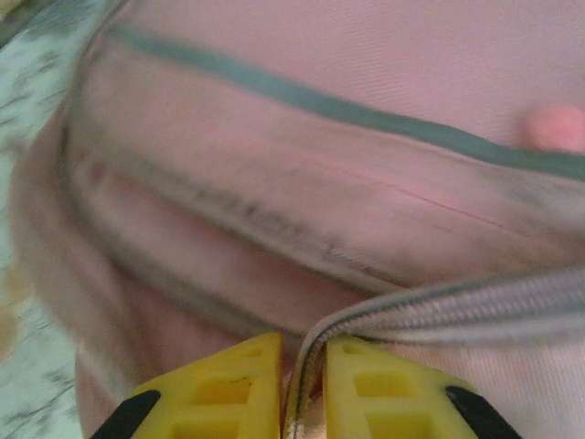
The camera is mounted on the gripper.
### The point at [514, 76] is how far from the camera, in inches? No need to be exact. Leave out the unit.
6

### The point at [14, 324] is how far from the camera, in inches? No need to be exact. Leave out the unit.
8

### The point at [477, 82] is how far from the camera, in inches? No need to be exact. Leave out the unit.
6

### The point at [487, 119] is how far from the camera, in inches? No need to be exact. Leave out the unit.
6

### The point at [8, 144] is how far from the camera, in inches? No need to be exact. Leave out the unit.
9

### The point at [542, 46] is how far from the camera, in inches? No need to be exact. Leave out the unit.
6

